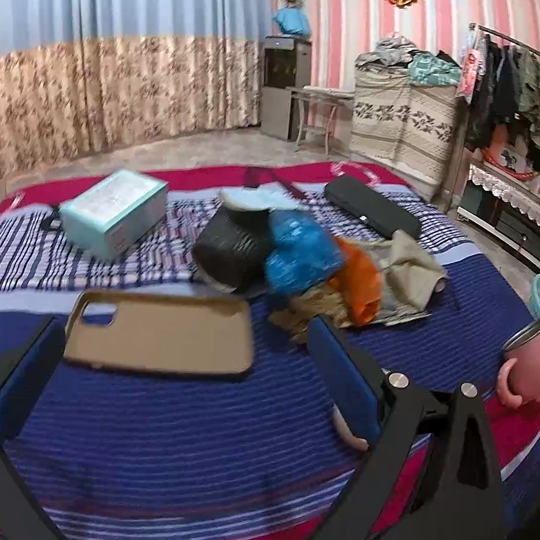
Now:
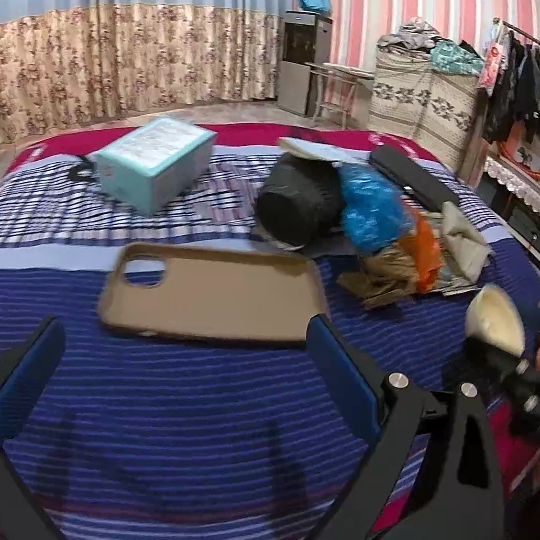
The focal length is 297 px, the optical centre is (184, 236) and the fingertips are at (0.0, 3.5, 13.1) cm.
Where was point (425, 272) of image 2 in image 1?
[361, 306]
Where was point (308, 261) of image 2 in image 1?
[242, 302]
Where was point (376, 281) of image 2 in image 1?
[304, 318]
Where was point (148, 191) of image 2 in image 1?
[104, 243]
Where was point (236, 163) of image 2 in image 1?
[191, 209]
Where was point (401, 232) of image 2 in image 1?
[328, 272]
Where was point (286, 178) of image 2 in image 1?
[219, 228]
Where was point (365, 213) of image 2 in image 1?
[287, 259]
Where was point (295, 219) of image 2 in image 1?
[226, 266]
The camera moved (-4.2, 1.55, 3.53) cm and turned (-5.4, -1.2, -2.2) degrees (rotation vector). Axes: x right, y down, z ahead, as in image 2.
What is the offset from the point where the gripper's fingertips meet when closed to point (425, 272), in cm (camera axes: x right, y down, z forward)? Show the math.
Match in image 1: (361, 306)
Lens distortion: too large to triangulate
Depth by eye ≈ 17.6 cm
Right of the camera ≈ 19.2 cm
Down from the camera ≈ 2.9 cm
Offset = (right, down, depth) − fingertips = (19.2, 2.9, 17.6) − (0.0, 3.5, 13.1) = (19.2, -0.6, 4.5) cm
Between the fingers? no
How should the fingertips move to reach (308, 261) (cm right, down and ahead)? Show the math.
Match in image 1: (242, 302)
Lens distortion: too large to triangulate
Depth by eye ≈ 21.3 cm
Right of the camera ≈ 9.6 cm
Down from the camera ≈ 1.9 cm
Offset = (right, down, depth) − fingertips = (9.6, 1.9, 21.3) − (0.0, 3.5, 13.1) = (9.6, -1.6, 8.2) cm
Between the fingers? no
